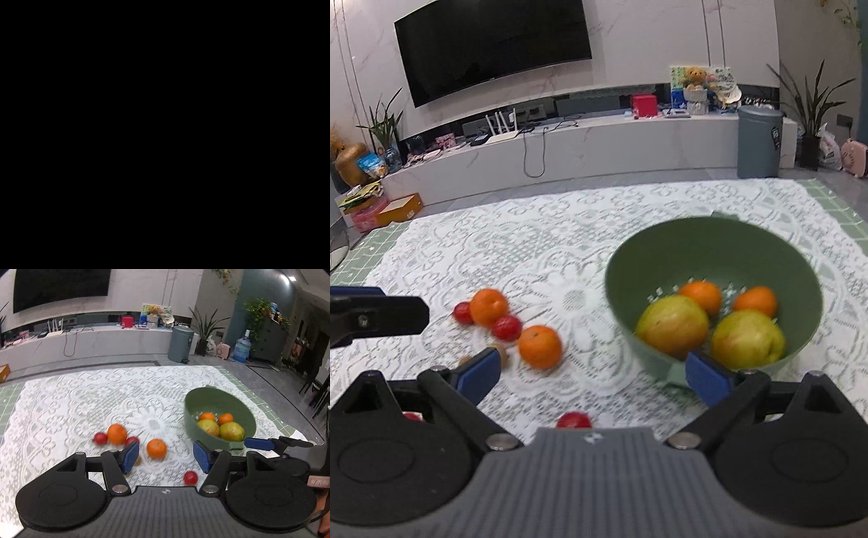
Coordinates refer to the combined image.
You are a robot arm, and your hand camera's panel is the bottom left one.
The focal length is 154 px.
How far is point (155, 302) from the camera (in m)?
1.642
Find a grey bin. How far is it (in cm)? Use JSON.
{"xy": [181, 344], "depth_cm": 166.2}
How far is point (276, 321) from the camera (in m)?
2.228
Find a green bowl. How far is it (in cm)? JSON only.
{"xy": [216, 398], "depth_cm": 44.6}
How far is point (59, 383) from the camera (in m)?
0.461
